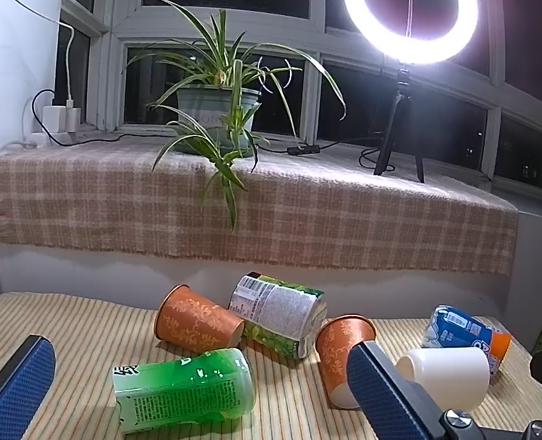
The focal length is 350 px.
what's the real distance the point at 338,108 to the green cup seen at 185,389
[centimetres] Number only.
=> 119.1
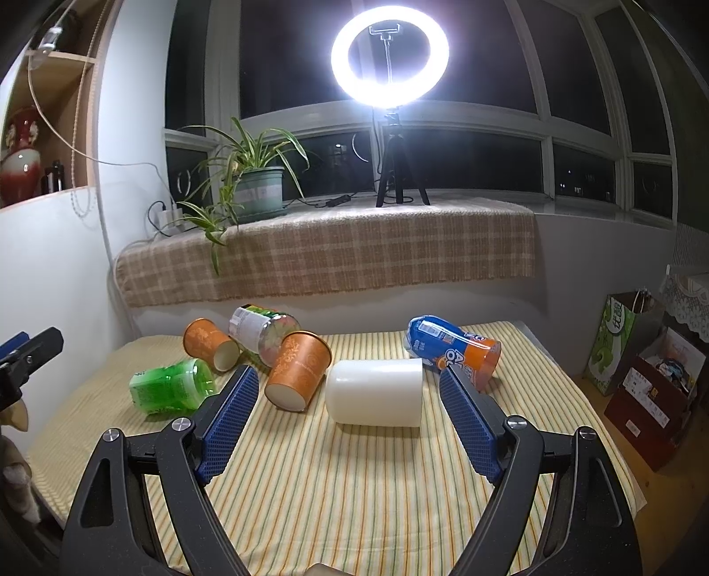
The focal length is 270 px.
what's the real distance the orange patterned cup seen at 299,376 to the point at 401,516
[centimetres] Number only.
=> 18.4
